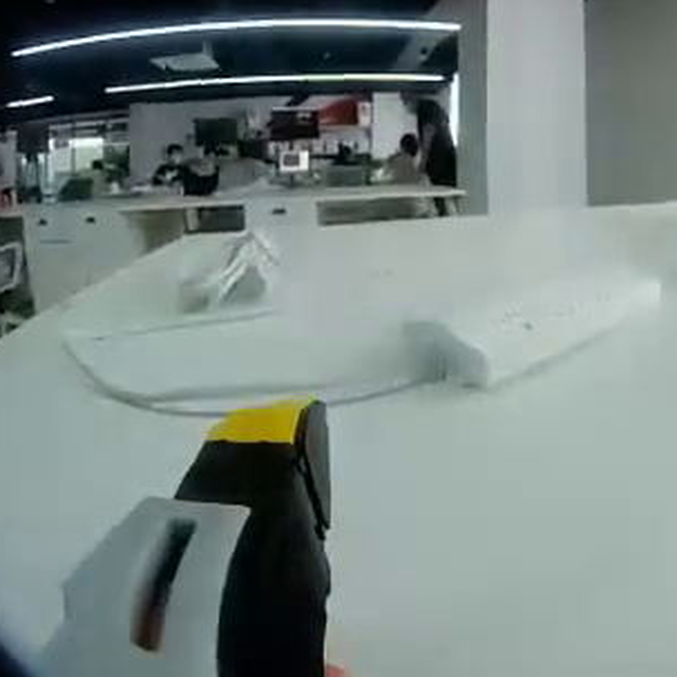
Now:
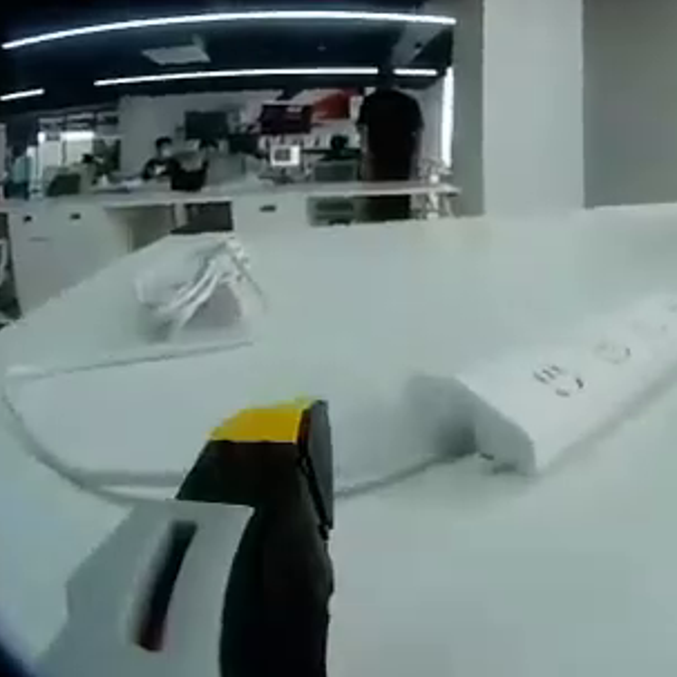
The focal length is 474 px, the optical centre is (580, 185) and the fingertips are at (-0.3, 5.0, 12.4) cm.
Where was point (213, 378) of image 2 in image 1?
[246, 338]
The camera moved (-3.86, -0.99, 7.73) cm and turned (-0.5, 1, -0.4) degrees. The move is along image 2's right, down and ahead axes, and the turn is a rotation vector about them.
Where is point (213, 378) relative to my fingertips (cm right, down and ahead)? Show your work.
Match in image 1: (246, 338)
Lens distortion: too large to triangulate
Estimated depth ~ 22.1 cm
Right of the camera ~ -24.1 cm
Down from the camera ~ 12.7 cm
Offset = (right, down, depth) - fingertips = (-24.1, 12.7, 22.1) - (-0.3, 5.0, 12.4) = (-23.8, 7.7, 9.7) cm
Between the fingers? no
